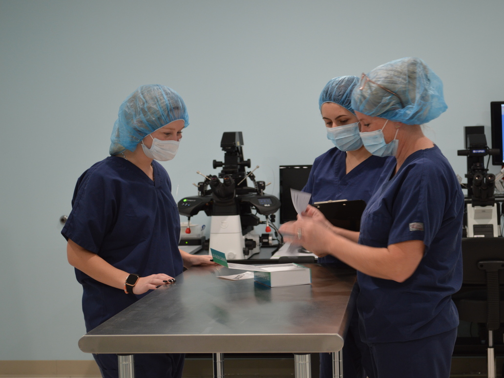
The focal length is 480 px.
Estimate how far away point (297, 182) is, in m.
3.236
